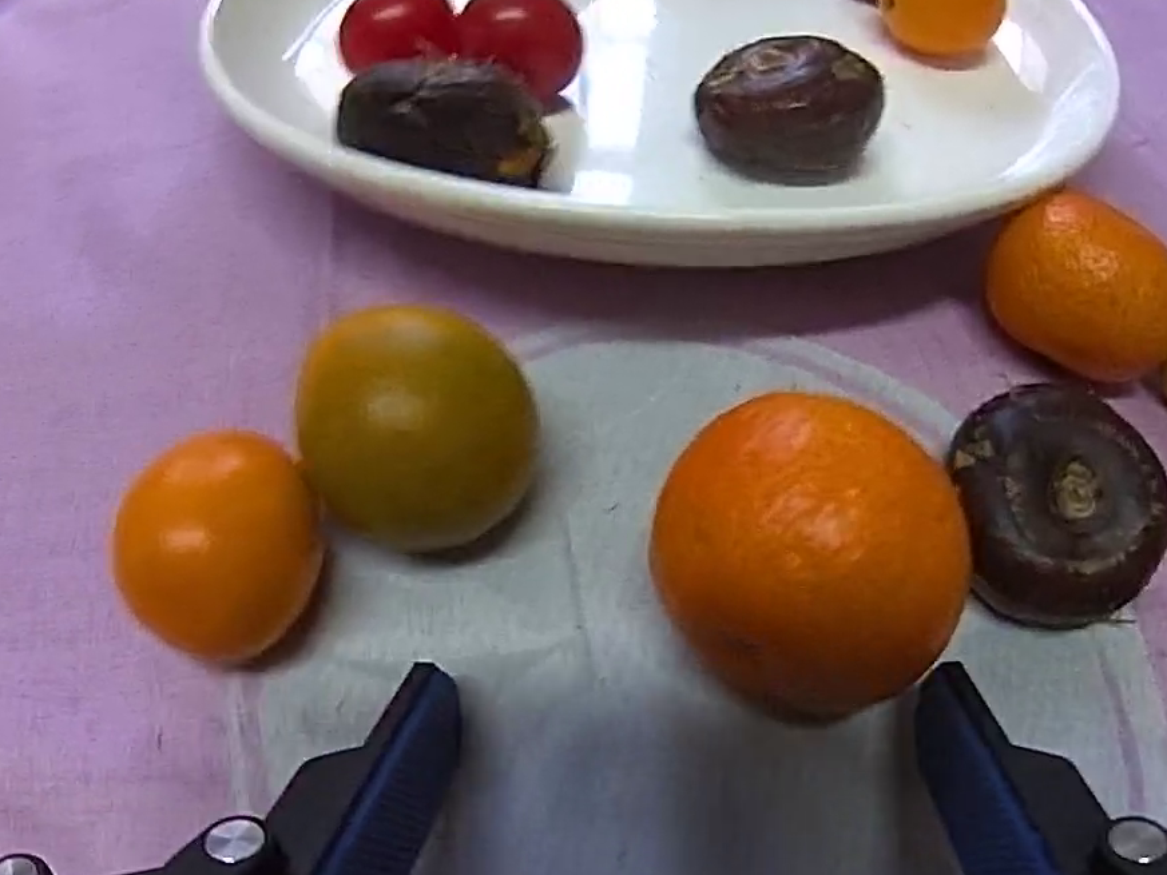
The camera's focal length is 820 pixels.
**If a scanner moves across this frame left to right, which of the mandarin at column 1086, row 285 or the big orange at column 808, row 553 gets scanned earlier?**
The big orange.

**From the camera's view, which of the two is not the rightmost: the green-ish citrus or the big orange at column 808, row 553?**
The green-ish citrus.

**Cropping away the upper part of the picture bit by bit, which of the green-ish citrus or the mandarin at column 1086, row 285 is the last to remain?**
The green-ish citrus.

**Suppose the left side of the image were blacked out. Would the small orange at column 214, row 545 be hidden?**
Yes.

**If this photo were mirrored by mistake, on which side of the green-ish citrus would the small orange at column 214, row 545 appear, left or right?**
Right.

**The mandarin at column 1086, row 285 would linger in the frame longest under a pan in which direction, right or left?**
Right.

